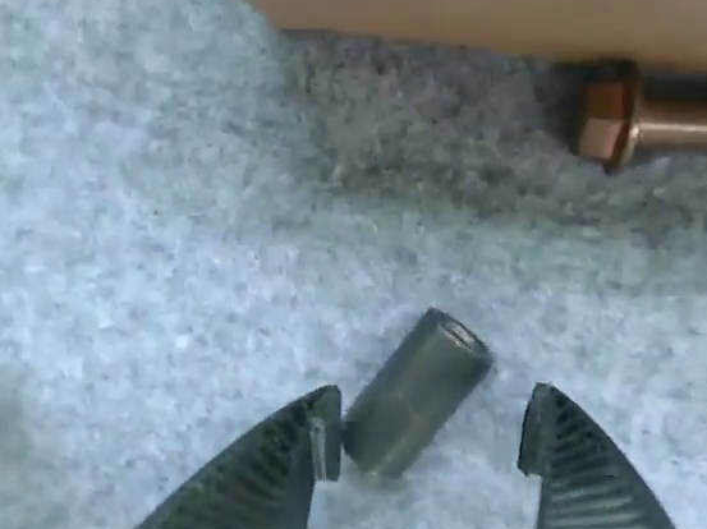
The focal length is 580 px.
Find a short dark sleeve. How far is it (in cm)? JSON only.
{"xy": [416, 395], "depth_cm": 12.8}
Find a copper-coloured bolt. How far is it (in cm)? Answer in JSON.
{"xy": [691, 120], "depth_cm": 11.8}
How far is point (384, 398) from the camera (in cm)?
13.1
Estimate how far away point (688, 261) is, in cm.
12.4
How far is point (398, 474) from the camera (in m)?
0.134
